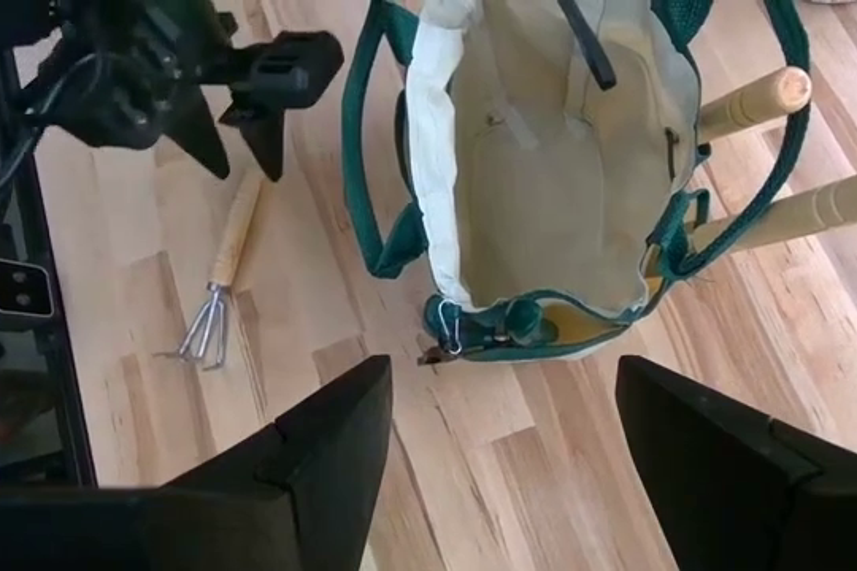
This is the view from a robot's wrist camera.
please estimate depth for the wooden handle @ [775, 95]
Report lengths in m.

0.19 m.

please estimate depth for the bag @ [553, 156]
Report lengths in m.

0.38 m.

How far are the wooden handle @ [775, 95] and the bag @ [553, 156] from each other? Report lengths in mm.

Around 195 mm.

